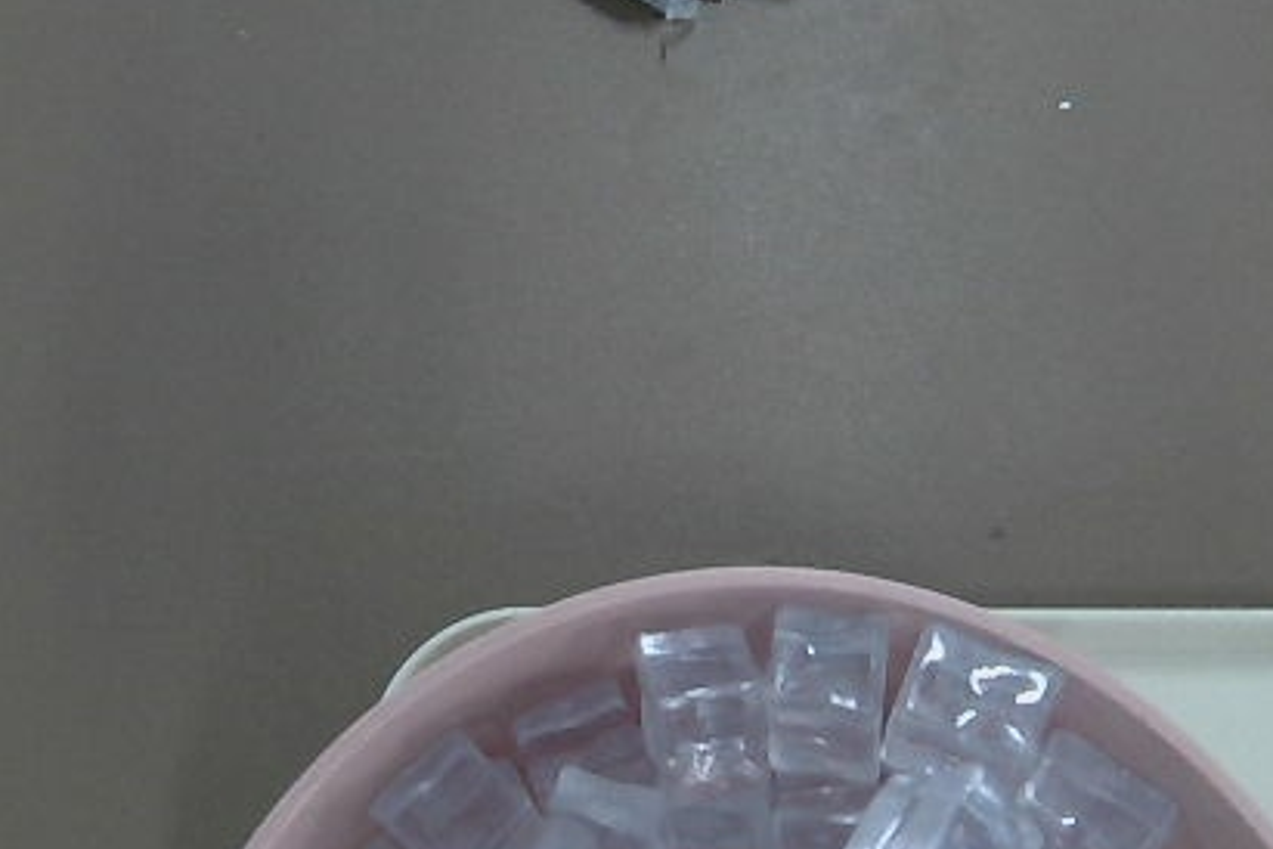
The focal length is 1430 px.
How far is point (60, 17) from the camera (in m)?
0.403
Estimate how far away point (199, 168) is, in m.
0.388
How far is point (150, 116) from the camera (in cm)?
39.3
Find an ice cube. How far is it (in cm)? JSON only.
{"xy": [977, 698], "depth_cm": 24.5}
